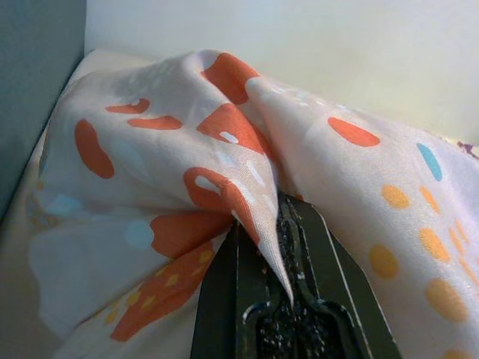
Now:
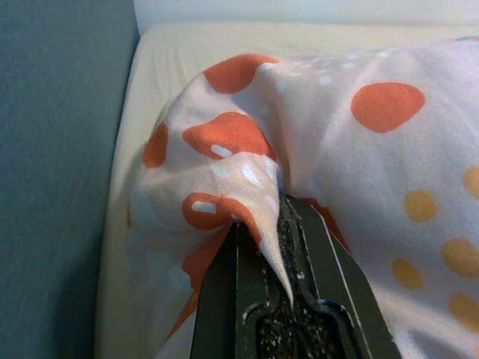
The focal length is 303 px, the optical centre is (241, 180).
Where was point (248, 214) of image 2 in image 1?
moved
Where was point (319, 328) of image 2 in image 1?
on the gripper
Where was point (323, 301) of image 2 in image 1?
on the gripper
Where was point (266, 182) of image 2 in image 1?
moved
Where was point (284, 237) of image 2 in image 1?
on the gripper
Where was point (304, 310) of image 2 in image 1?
on the gripper
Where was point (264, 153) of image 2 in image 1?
moved
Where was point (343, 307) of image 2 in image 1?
on the gripper
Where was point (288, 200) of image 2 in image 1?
on the gripper
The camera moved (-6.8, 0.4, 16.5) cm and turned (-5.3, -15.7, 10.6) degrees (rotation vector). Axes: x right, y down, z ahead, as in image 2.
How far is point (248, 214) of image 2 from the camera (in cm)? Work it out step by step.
Match in image 1: it moved, so can't triangulate
Depth ≈ 7.0 cm
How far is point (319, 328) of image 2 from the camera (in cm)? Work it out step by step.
Match in image 1: it moves with the camera, so can't triangulate
Depth ≈ 5.8 cm
